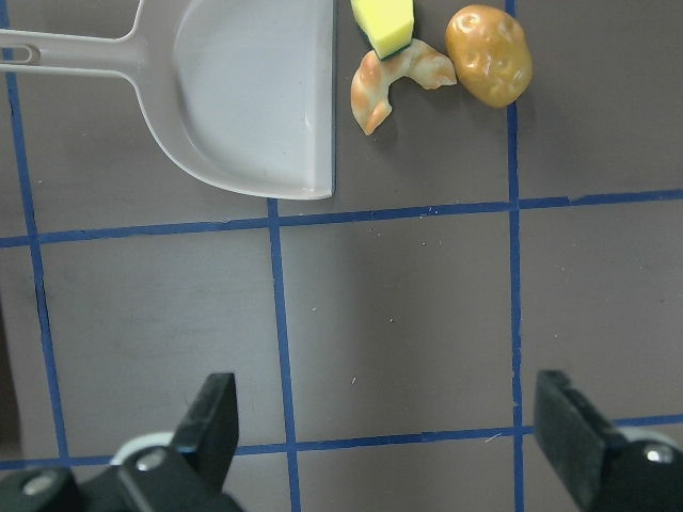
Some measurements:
Taking 36 centimetres as the threshold, is point (x=530, y=293) beyond it from the camera? Write 1 for yes and 0 for no.
1
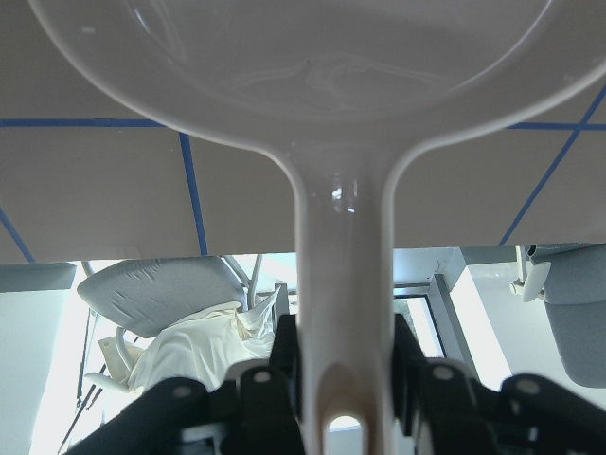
Taking 20 centimetres as the threshold, is point (x=369, y=433) beyond it from the camera? Write 1 for yes and 0 for no.
0
